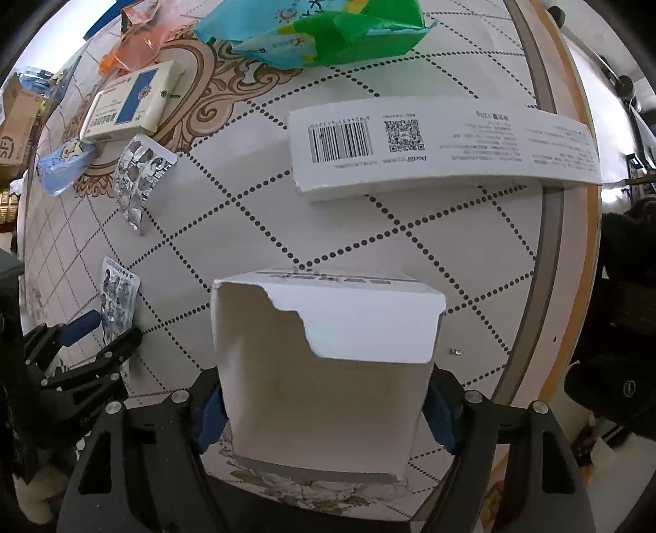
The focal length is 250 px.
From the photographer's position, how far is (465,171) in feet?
0.315

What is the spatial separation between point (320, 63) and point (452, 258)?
14.6cm

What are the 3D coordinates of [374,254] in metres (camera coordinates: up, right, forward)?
(0.013, 0.025, 0.133)

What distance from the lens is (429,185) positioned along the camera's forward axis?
0.395 feet

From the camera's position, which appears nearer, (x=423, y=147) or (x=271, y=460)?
(x=271, y=460)

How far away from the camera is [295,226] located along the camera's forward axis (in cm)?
13.6

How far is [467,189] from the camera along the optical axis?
0.122 m

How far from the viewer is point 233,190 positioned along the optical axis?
13.8 centimetres

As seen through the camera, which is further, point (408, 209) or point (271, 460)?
point (408, 209)

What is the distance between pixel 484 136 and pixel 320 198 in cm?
9.3

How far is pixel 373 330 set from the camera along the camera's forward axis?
58mm

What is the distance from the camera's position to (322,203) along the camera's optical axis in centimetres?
13.3

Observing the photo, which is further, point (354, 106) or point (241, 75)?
point (241, 75)

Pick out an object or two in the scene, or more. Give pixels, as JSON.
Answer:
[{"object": "torn white carton", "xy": [324, 369]}]

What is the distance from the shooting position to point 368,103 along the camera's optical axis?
97 mm

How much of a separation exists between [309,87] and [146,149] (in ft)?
0.432

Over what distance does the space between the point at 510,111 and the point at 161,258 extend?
0.784 ft

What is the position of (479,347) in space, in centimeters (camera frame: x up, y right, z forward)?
(-4.2, 9.4, 13.2)
